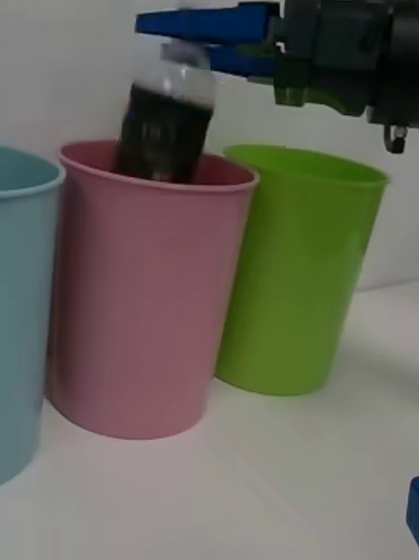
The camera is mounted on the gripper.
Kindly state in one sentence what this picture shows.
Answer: The picture shows a blue-fingered gripper above a bottle of dark liquid that is partly inside a pink bin, with a light blue bin and a green bin on either side.
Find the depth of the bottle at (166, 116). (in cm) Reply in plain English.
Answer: The depth is 45.7 centimeters.
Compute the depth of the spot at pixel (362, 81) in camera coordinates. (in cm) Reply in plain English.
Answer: Around 37.6 centimeters.
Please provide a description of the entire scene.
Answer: Three bins, coloured light blue, pink and green, stand in a row on a white surface before a pale wall. A gripper with blue fingers extends from the upper right above a clear bottle of dark liquid, which is partly inside the pink bin. A small part of a blue object is visible at the lower right edge.
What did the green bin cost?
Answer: The photo cannot show that.
